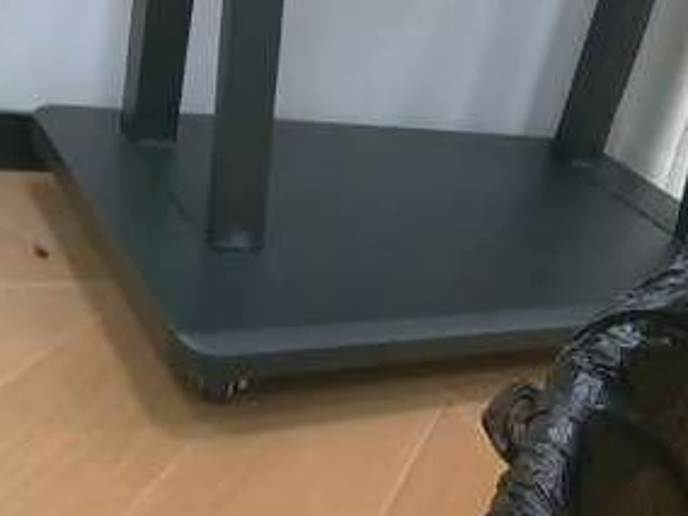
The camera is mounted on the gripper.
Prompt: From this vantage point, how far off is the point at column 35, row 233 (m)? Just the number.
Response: 0.890

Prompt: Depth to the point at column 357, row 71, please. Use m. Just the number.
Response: 1.110

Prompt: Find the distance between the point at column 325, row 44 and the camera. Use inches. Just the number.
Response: 42.5

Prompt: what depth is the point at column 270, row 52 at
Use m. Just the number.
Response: 0.716

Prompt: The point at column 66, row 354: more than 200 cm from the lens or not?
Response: no

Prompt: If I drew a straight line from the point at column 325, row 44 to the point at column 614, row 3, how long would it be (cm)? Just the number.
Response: 32.6

